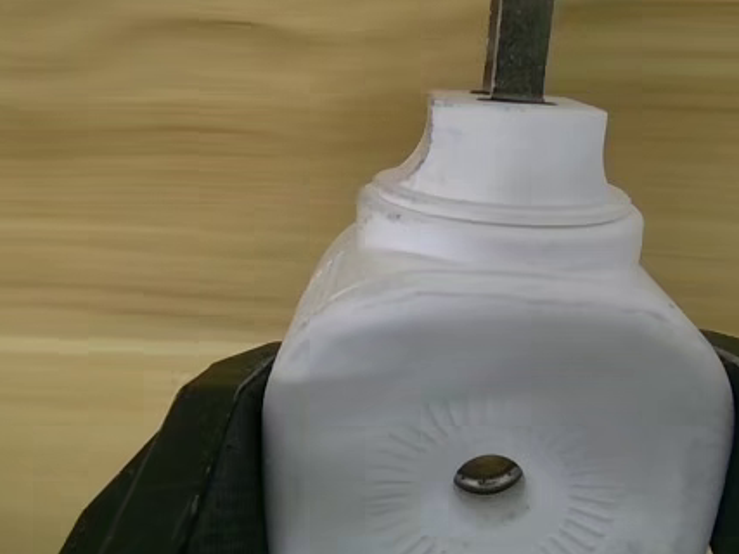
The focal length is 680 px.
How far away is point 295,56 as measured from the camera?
0.127 metres

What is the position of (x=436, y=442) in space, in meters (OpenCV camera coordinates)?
(0.008, 0.020, 0.079)

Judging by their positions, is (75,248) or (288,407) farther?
(75,248)

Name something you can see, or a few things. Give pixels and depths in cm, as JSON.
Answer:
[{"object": "table", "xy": [127, 130], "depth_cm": 13.8}, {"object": "heater", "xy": [499, 470], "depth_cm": 8.4}]

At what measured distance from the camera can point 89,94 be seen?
13.7 centimetres

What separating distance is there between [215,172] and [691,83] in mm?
90

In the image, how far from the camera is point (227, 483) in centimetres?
7.0

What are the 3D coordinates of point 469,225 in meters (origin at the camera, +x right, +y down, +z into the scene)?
(0.011, -0.006, 0.076)

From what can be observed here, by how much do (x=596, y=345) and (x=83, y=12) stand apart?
0.115 metres

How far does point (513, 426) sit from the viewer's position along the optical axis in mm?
78

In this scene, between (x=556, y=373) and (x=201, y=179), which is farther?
(x=201, y=179)

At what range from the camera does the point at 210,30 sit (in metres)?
0.129

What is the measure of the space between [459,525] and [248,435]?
0.093 ft

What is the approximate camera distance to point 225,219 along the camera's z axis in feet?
0.449

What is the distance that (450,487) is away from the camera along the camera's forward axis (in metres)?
0.081

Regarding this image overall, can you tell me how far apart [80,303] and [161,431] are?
0.276 ft

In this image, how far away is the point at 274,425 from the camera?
80 millimetres
